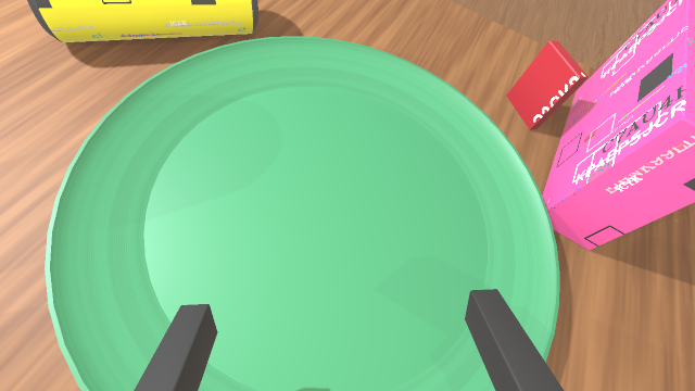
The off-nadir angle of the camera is 31 deg.
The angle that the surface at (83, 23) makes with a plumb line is 2 deg.
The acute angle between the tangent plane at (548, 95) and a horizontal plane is 90 deg.
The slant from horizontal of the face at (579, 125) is 90 deg.
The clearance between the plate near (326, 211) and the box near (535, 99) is 4.9 cm.
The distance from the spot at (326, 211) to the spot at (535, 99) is 19.2 cm.
